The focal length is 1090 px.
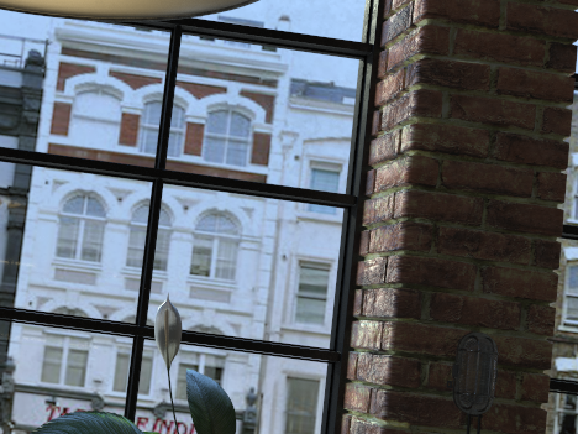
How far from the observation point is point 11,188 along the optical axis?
2.29 meters

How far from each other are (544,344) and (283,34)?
0.84 m

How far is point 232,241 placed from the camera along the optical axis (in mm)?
2414

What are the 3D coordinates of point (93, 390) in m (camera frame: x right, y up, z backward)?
(-0.41, -0.37, -2.30)

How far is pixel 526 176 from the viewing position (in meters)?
2.29

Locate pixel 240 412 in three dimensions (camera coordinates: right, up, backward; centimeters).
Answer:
(-10, -42, -238)

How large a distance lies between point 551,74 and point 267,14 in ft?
1.98

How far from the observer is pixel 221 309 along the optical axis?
2393 mm

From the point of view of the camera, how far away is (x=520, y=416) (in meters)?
2.23

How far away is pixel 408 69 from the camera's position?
2.31 metres

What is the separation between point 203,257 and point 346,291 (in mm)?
316

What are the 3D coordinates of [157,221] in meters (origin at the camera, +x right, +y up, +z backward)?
(-0.28, -0.01, -2.34)

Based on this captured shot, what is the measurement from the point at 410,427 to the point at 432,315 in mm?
218

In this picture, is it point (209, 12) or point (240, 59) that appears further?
point (240, 59)

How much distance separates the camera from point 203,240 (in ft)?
7.86

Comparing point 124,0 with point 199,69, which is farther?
point 199,69

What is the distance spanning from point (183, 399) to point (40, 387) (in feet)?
1.02

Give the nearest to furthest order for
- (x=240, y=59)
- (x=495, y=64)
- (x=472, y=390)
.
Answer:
(x=472, y=390) < (x=495, y=64) < (x=240, y=59)

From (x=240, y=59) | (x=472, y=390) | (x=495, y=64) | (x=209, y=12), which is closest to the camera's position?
(x=209, y=12)

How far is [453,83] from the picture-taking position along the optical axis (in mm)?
2264

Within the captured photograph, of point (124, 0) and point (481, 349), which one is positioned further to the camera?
point (481, 349)

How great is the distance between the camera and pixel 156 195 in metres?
2.35

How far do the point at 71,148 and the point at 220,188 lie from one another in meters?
0.34
